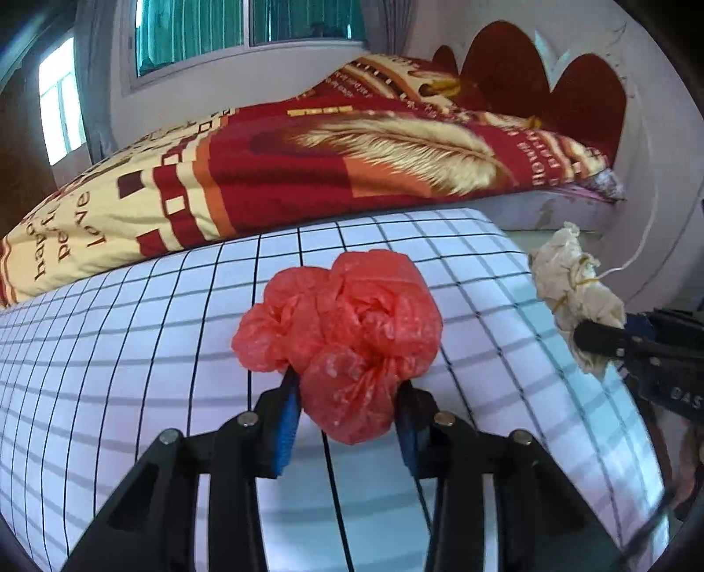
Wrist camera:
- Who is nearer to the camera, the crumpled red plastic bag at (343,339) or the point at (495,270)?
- That's the crumpled red plastic bag at (343,339).
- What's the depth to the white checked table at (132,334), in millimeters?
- 196 mm, roughly.
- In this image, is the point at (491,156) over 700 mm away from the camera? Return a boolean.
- false
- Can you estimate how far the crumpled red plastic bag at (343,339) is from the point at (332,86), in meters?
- About 1.476 m.
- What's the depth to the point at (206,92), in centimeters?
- Roughly 110.6 cm from the viewpoint.
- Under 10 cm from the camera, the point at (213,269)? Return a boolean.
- false
